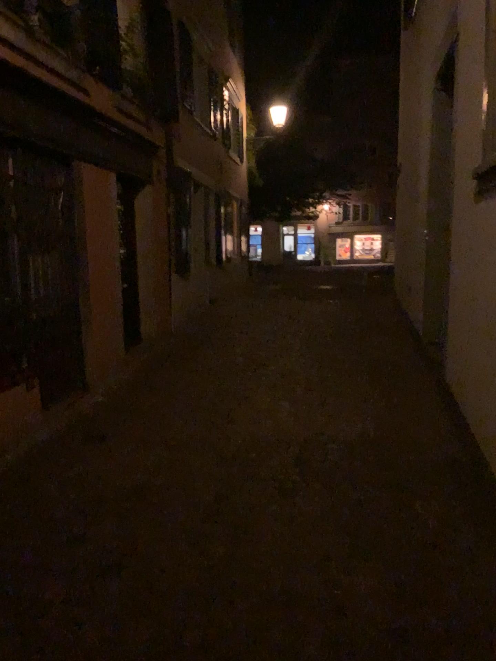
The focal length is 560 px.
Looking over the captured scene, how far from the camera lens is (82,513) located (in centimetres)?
312

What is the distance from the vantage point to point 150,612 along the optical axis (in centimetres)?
235

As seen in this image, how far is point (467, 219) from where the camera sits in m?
3.95

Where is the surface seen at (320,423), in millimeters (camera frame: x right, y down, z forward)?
(578, 790, 4379)

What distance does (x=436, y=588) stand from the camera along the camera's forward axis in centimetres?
238

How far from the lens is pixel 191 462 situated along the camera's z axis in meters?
3.78

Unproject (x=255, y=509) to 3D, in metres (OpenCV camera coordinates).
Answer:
(0.05, 1.05, 3.15)

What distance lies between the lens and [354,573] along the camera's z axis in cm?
252

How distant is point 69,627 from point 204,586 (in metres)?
0.58

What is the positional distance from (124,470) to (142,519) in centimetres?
64

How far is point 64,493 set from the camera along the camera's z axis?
11.0 ft

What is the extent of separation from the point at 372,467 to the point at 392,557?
0.99 m

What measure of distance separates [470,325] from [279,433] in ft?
5.19

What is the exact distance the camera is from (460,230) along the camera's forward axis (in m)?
4.13

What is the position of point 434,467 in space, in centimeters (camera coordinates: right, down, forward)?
(119, 91, 353)

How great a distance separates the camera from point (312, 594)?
240cm

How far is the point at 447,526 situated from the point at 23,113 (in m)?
3.86
